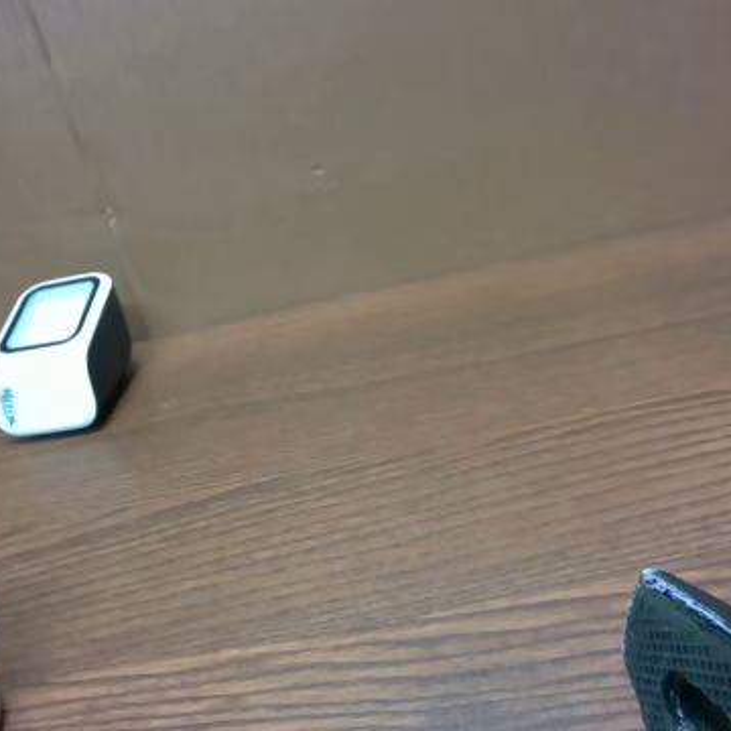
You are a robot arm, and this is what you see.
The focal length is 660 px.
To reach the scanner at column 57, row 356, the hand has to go left.
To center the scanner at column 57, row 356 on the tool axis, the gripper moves 19 cm to the left and 13 cm down.
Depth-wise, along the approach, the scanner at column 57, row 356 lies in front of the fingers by 37 cm.
